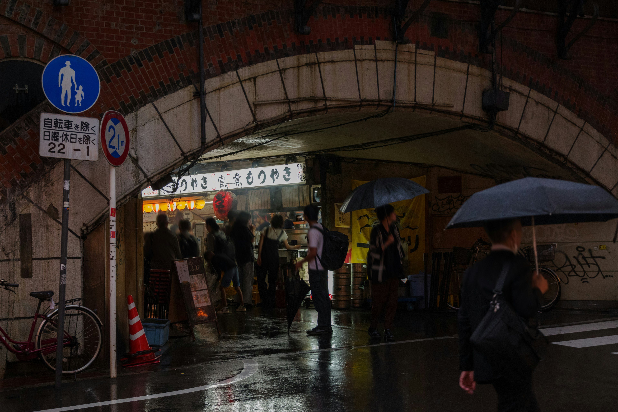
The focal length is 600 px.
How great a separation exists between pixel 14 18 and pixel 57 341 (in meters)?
4.27

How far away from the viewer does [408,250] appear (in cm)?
1393

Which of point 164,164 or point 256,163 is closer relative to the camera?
point 164,164

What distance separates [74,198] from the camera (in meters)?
7.92

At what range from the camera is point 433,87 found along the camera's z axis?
1073 cm

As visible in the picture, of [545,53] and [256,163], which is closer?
[545,53]

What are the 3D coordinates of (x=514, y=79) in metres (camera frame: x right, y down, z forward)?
(3.95, -2.42, 11.45)

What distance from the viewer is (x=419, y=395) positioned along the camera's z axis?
231 inches

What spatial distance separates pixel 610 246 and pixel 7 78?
36.6 feet

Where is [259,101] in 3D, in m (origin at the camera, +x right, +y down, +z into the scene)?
(-0.78, -1.65, 9.45)

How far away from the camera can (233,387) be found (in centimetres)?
636

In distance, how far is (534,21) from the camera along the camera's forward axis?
38.7ft

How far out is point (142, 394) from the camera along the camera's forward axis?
622 cm

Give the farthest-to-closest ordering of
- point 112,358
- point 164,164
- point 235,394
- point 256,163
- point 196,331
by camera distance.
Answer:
point 256,163 → point 196,331 → point 164,164 → point 112,358 → point 235,394

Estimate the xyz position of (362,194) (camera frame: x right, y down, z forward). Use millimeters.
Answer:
(887, -184, 9891)

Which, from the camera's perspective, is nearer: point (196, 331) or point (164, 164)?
point (164, 164)

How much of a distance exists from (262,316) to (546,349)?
9675 millimetres

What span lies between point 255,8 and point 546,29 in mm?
6056

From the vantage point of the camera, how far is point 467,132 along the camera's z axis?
38.3 ft

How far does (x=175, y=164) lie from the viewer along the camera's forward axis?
29.1ft

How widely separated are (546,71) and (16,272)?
10043mm

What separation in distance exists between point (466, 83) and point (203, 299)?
617 centimetres

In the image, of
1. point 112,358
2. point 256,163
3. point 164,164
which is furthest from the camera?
point 256,163
